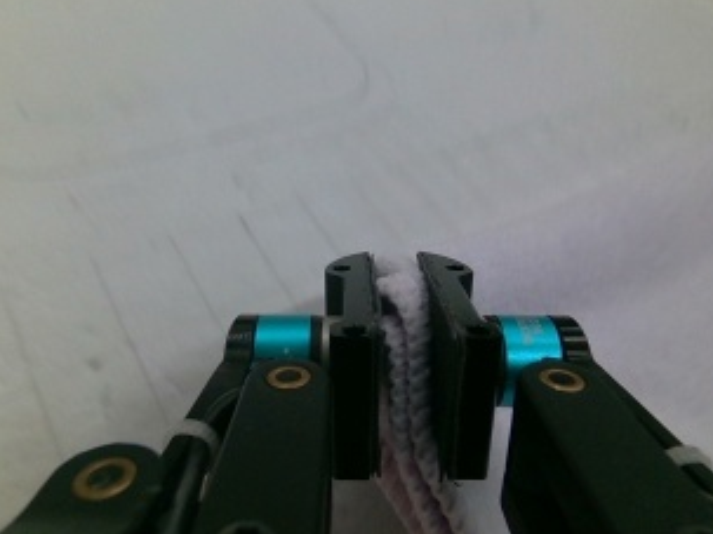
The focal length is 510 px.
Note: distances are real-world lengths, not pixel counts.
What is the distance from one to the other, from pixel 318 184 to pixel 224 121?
0.125ft

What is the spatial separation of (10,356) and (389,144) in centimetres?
12.8

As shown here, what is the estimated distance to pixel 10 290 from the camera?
113 millimetres

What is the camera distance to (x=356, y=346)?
7.6cm

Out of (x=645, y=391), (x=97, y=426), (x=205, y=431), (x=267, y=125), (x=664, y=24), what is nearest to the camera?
(x=205, y=431)

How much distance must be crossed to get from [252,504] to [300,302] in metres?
0.085

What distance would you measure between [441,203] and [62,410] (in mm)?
121

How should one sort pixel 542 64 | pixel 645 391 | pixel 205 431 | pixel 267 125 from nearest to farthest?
pixel 205 431
pixel 645 391
pixel 267 125
pixel 542 64

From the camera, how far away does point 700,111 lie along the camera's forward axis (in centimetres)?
26.0

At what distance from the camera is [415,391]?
89mm

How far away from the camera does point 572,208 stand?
183mm

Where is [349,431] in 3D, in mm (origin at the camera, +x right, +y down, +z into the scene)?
(-1, 25, 79)

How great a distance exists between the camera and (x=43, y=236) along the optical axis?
12.3cm

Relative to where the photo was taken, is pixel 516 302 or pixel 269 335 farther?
pixel 516 302

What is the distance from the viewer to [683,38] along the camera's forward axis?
0.316m

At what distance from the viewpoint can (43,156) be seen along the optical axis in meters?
0.137

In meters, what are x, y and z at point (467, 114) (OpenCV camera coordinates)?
(0.044, -0.060, 0.203)

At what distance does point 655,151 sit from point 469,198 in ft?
0.358

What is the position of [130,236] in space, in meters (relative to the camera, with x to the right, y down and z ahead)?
(-0.058, -0.008, 0.130)

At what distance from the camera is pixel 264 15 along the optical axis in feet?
0.680

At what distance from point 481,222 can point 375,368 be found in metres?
0.103

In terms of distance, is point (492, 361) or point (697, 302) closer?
point (492, 361)

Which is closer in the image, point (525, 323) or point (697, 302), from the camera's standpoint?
point (525, 323)
